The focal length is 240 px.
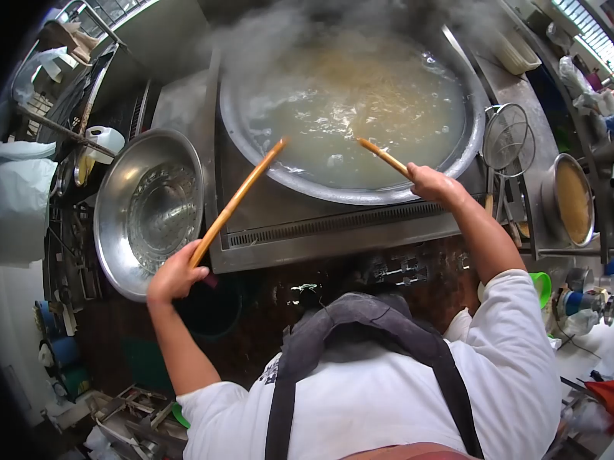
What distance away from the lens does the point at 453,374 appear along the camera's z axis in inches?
6.86

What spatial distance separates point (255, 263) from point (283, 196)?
0.872 ft

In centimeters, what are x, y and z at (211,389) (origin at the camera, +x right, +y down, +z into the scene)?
(-16.4, 25.4, 29.6)

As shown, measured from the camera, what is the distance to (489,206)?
0.610 m

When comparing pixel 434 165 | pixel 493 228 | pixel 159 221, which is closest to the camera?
pixel 493 228

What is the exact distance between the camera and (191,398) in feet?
0.938

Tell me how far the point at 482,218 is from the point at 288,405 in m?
0.420

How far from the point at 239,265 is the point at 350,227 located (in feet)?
1.218

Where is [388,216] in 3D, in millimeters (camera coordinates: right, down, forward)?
(254, -44, 712)

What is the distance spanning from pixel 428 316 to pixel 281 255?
4.165 feet

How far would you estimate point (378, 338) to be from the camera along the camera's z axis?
0.283 metres

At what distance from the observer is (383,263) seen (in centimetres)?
143.3

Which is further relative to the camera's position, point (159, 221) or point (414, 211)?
point (159, 221)

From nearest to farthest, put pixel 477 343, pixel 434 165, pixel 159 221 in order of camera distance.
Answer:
pixel 477 343
pixel 434 165
pixel 159 221

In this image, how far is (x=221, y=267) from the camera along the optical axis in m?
0.740

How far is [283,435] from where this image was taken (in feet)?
0.521

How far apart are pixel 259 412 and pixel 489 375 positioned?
24.5 centimetres

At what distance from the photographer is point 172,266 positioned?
1.229 feet

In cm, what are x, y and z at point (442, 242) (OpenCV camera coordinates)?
(91.7, 8.4, 142.0)

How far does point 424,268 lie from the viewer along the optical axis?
142.2 cm

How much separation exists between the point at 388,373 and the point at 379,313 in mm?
158

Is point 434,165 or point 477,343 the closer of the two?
point 477,343
